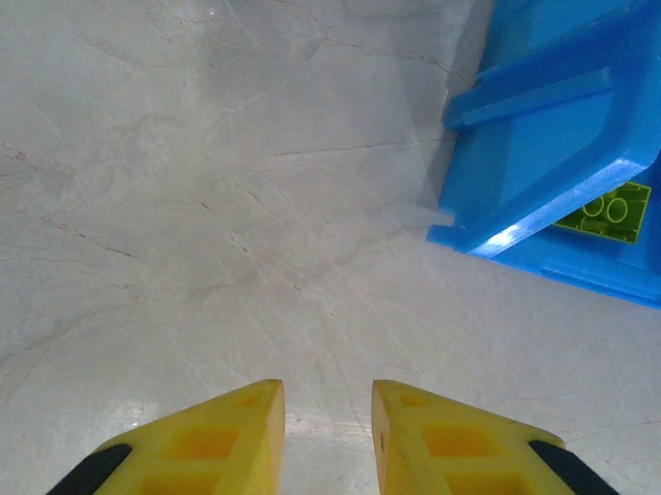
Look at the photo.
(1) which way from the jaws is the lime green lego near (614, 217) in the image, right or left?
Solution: Right
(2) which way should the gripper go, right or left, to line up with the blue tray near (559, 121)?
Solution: Right
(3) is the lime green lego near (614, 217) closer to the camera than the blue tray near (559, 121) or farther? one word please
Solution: Farther
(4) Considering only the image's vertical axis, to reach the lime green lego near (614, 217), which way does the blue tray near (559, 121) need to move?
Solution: Down
